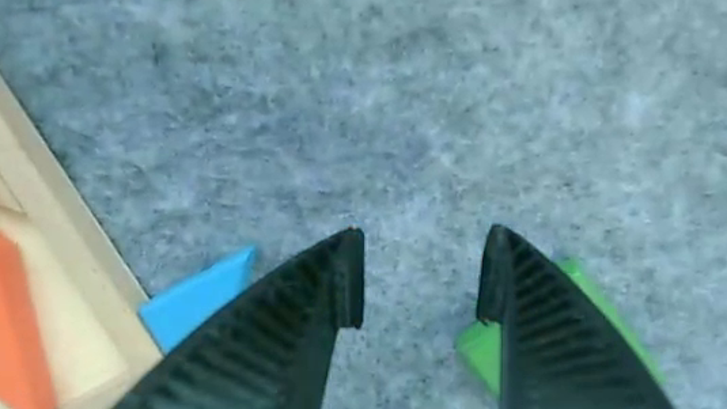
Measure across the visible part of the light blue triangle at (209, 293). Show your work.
Real size ~ 3.0 cm
Edge pixels: (150, 331), (252, 266)
Size in the image = sqrt((252 - 150)**2 + (331 - 266)**2) = 121 px
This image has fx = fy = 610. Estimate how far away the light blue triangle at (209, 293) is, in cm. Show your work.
Depth = focal length * real size / size in the image = 610 * 3.0 / 121 = 15.1 cm
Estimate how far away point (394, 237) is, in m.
0.15
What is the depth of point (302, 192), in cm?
15.1
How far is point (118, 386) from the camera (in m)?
0.16
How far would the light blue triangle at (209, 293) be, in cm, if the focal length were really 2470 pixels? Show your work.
Depth = focal length * real size / size in the image = 2470 * 3.0 / 121 = 61.2 cm
